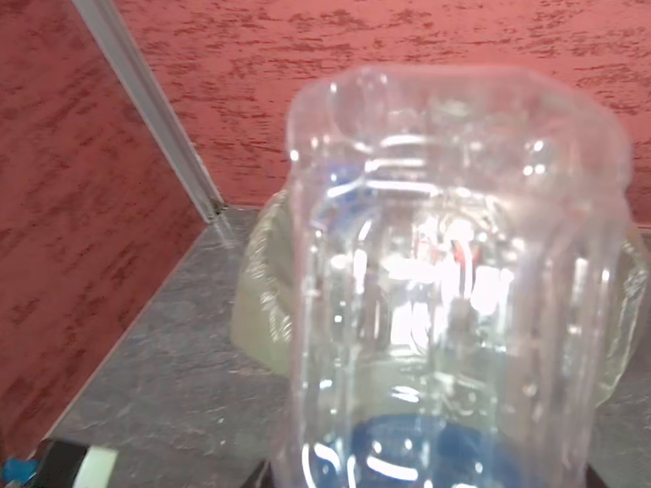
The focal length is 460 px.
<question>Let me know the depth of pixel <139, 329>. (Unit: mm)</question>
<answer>About 793 mm</answer>
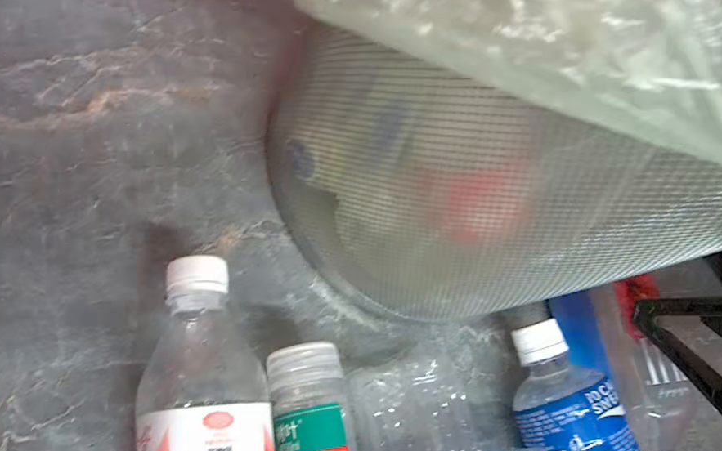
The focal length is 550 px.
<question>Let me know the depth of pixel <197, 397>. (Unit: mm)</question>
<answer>About 239 mm</answer>
